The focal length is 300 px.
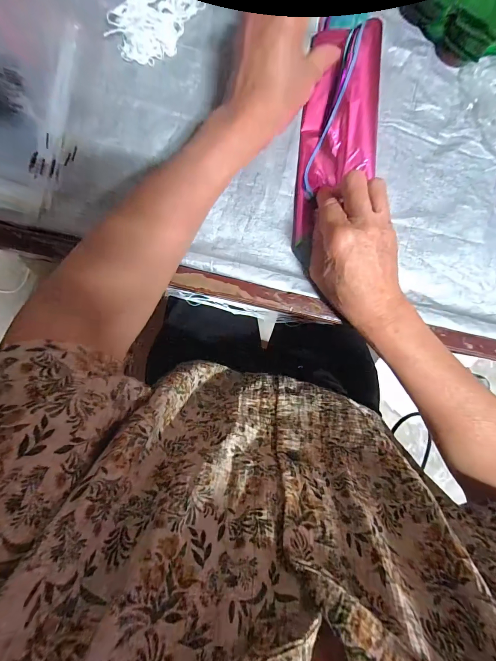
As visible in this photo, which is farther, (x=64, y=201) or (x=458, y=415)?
(x=64, y=201)

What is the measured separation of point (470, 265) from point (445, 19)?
25.5cm

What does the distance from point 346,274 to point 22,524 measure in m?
0.273

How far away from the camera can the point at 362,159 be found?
314 millimetres

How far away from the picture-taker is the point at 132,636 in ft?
0.432

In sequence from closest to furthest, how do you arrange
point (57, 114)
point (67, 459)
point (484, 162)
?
point (67, 459), point (57, 114), point (484, 162)

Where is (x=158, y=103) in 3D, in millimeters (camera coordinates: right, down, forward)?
(-91, -230, 308)

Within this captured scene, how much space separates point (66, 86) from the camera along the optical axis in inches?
11.77

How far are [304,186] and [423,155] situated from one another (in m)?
0.139

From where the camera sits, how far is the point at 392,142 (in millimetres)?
329

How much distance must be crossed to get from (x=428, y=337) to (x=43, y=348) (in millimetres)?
316

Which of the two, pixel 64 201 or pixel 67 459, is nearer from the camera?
pixel 67 459

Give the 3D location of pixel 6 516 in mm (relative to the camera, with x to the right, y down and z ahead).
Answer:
(-110, 85, 138)

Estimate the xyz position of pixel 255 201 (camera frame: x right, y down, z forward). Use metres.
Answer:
(0.007, -0.136, 0.322)

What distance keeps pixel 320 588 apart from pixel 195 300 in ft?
1.299

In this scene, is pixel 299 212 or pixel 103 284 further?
pixel 299 212

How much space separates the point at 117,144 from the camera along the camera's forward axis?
0.310 metres

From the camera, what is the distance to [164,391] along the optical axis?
0.862ft

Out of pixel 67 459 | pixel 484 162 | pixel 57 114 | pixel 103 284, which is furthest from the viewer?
pixel 484 162

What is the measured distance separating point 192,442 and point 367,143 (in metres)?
0.338

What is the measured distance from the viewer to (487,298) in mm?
346

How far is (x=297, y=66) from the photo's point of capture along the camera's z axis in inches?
10.08

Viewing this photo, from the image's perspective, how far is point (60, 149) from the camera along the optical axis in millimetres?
301
